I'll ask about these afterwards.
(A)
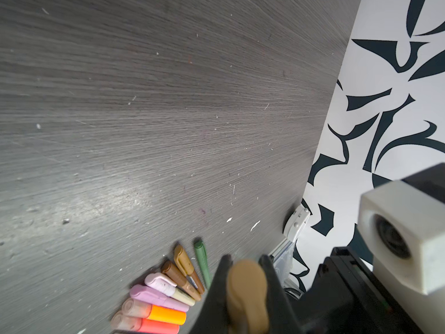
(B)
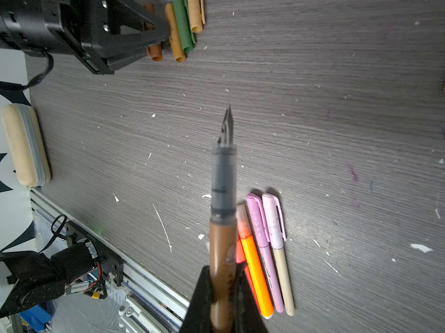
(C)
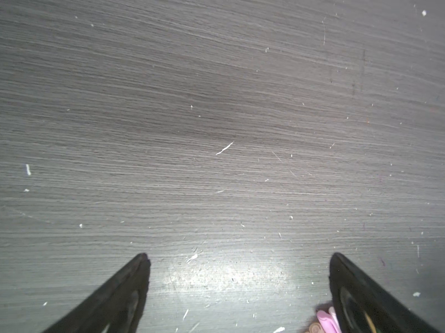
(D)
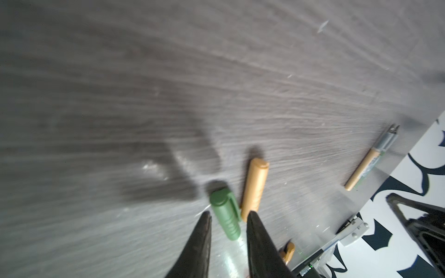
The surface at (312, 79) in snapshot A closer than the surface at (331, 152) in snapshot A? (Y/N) Y
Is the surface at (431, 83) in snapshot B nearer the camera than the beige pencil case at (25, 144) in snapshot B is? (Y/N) Y
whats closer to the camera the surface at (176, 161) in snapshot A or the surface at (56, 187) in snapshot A the surface at (56, 187) in snapshot A
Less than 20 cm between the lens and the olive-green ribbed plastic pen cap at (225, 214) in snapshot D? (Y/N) Y
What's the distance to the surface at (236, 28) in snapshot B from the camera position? 19.7 cm
